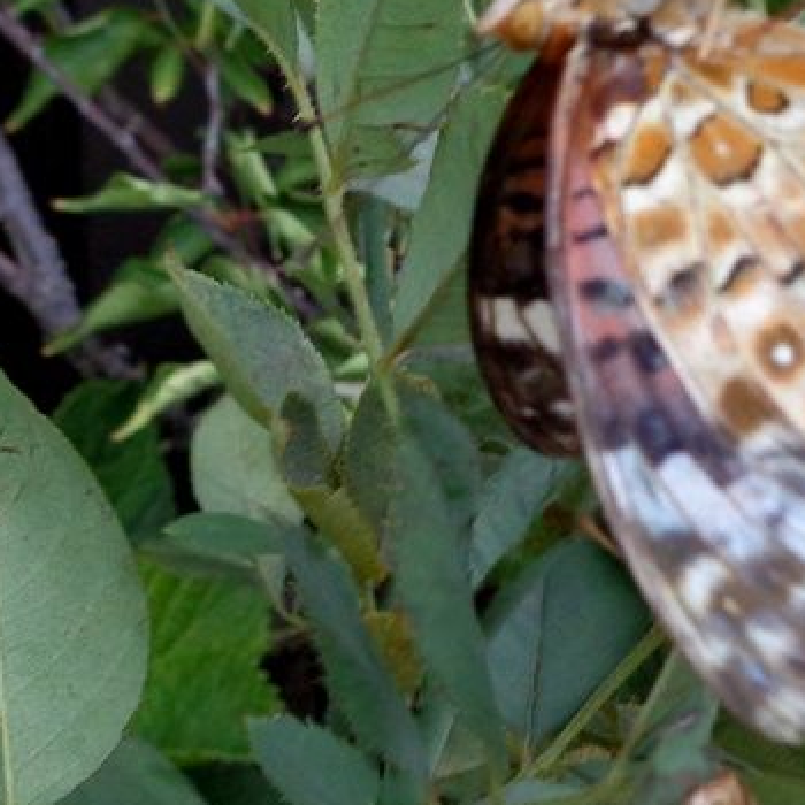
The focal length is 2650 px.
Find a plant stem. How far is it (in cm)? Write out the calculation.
Position in the image: (343, 240)
Endpoints: (295, 74), (392, 415)
Size in the image = sqrt((392 - 295)^2 + (415 - 74)^2) = 355 px
Real size: about 2.1 cm
Depth = focal length * real size / size in the image = 2650 * 2.1 / 355 = 15.7 cm
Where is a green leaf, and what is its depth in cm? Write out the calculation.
Position in the image: (442, 566)
Endpoints: (410, 396), (497, 769)
Size in the image = sqrt((497 - 410)^2 + (769 - 396)^2) = 383 px
Real size: about 1.9 cm
Depth = focal length * real size / size in the image = 2650 * 1.9 / 383 = 13.1 cm
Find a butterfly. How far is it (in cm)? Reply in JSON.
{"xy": [725, 307], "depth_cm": 13.7}
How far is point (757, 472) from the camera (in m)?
0.133
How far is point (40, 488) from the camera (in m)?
0.152
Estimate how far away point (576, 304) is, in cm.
13.5
